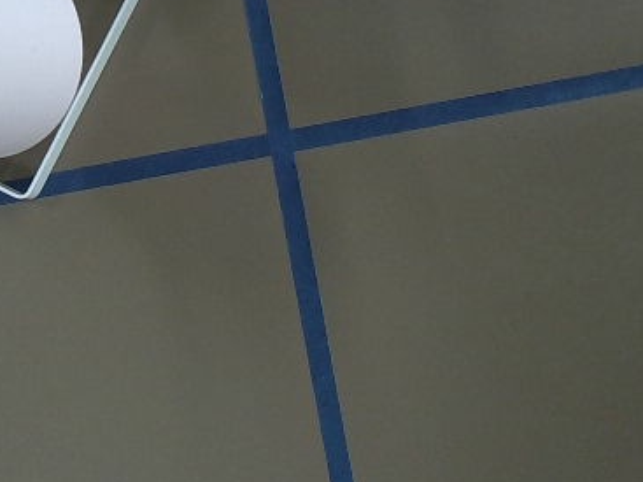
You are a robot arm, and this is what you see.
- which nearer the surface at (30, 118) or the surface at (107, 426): surface at (30, 118)
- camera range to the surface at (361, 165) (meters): 0.357
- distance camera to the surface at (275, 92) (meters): 0.353
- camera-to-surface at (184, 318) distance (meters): 0.354
